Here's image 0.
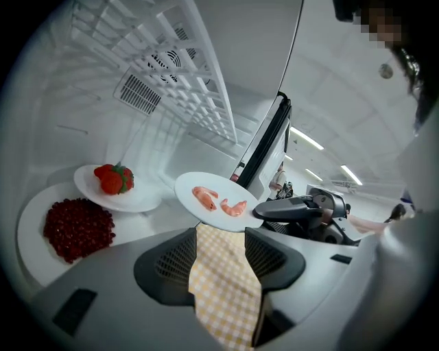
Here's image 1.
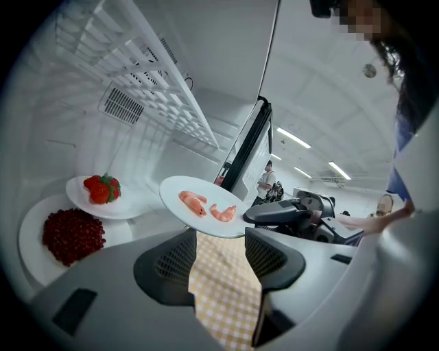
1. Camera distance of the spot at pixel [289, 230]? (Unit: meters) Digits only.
0.141
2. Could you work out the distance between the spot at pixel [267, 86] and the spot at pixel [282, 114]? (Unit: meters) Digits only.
1.126
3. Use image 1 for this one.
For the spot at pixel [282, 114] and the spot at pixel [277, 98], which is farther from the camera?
spot at pixel [282, 114]
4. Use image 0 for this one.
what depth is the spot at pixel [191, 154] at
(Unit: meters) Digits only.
0.312
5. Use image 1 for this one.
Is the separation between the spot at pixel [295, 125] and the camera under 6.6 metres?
yes
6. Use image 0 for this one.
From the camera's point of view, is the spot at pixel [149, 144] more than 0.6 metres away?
no
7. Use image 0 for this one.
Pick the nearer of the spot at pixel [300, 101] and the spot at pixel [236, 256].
spot at pixel [236, 256]
